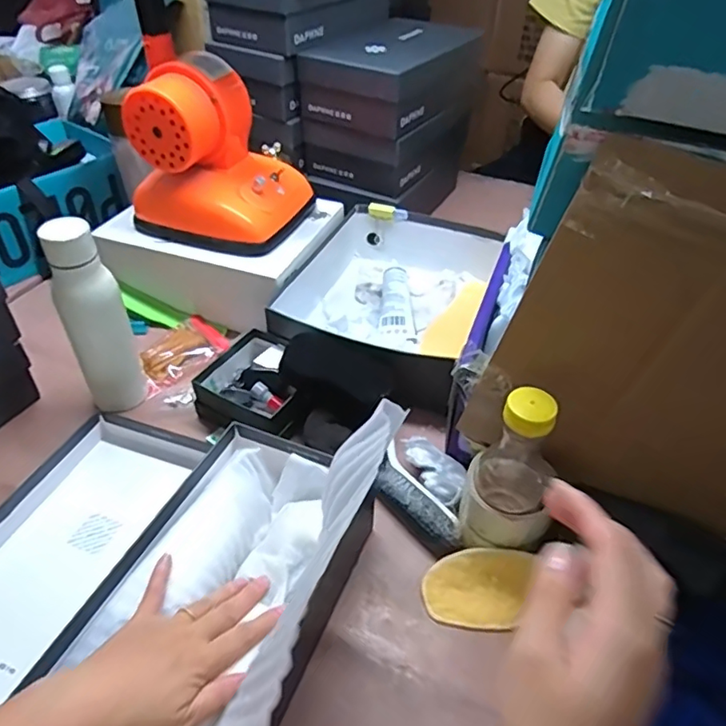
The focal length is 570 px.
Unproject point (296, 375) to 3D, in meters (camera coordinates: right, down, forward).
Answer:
(-0.078, 0.015, 0.667)

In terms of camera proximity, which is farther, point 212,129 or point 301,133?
point 301,133

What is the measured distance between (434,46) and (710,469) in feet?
2.41

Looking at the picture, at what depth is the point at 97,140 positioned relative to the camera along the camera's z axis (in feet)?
3.33

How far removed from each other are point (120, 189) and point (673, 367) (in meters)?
0.87

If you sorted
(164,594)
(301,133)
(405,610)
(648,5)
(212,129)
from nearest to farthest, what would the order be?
(648,5) → (164,594) → (405,610) → (212,129) → (301,133)

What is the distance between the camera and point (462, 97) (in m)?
1.01

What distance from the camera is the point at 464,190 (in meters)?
1.17

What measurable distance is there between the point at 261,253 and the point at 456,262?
1.109 ft

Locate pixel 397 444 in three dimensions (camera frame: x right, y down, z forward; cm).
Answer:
(3.9, 9.0, 63.5)

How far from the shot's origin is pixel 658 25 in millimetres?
317

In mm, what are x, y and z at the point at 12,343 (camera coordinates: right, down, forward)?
(-403, -23, 655)

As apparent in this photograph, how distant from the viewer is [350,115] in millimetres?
892

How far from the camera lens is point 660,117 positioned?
1.123 ft

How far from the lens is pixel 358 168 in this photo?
0.97 meters

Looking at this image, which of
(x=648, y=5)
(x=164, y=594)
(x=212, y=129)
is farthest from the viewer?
(x=212, y=129)

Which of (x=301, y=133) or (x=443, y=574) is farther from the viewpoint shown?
(x=301, y=133)

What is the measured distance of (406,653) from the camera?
1.615 ft

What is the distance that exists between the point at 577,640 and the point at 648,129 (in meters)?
0.30

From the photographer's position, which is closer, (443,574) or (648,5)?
(648,5)

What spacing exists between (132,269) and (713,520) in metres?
0.80

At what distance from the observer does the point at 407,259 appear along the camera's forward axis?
3.146 feet
